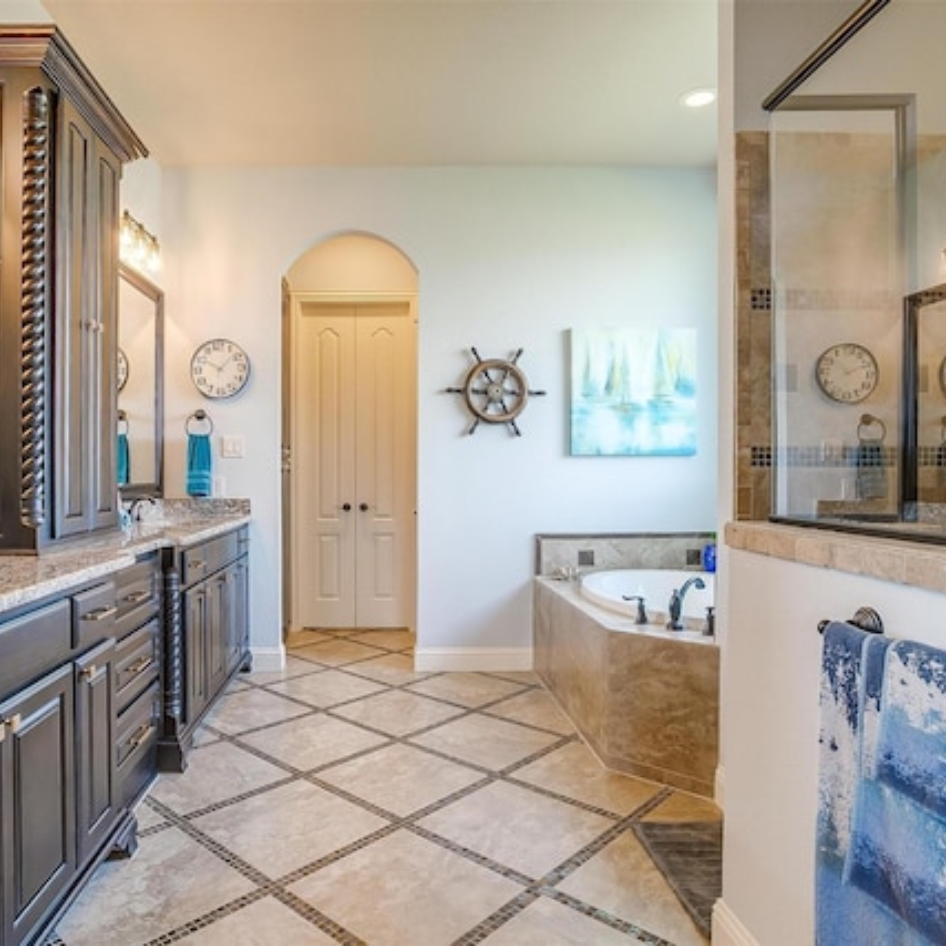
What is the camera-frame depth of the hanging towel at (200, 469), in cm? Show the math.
Edge pixels: (199, 434), (199, 497)
Real size across the line of sight ~ 35.4 cm
Size in the image = 497 - 434 = 63 px
Focal length ~ 620 px
Depth = focal length * real size / size in the image = 620 * 35.4 / 63 = 348.4 cm
